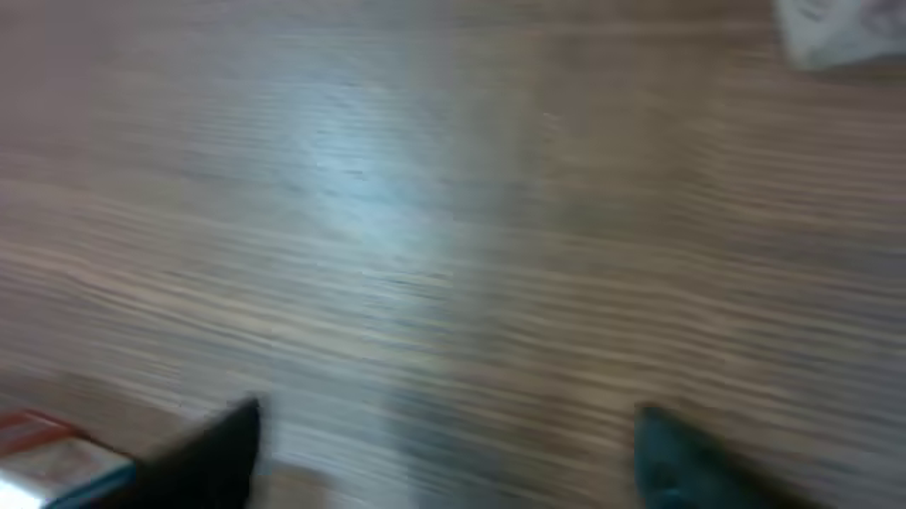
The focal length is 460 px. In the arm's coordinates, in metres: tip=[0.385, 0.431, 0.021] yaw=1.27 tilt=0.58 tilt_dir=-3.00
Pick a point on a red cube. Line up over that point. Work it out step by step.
Red cube: pixel (43, 446)
Where the gripper would land: (476, 394)
Gap right in the image ≈ -0.142 m
Gap up in the image ≈ -0.024 m
Image right, in the arm's axes = (cos(yaw), sin(yaw)) = (cos(1.27), sin(1.27)) = (0.296, 0.955)
Image up, in the arm's axes = (-sin(yaw), cos(yaw)) = (-0.955, 0.296)
Move = gap right × image right + gap up × image up = -0.142 × (0.296, 0.955) + (-0.024) × (-0.955, 0.296) = (-0.019, -0.143) m
New position = tip + move = (0.385, 0.431) + (-0.019, -0.143) = (0.366, 0.288) m
Length of the move = √((-0.019)² + (-0.143)²) = 0.144 m
Lined up before the move (within 0.02 m)? 0.144 ≥ 0.02, so no
